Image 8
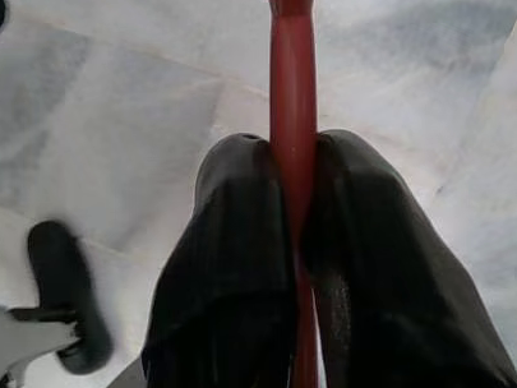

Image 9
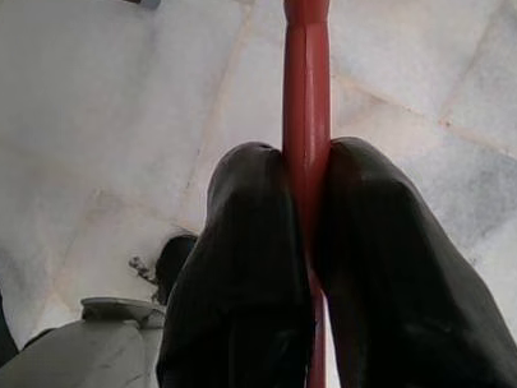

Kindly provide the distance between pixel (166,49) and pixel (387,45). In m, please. 0.274 m
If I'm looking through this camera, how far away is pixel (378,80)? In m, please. 0.644 m
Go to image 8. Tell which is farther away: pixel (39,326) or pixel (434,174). pixel (434,174)
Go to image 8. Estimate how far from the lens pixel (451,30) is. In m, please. 0.588 m
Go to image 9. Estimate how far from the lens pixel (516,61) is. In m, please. 0.649 m
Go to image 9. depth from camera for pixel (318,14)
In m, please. 0.091 m
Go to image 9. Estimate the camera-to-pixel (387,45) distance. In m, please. 0.642 m
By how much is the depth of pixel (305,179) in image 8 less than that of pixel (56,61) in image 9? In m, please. 0.544 m
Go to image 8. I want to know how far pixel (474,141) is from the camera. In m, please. 0.598 m
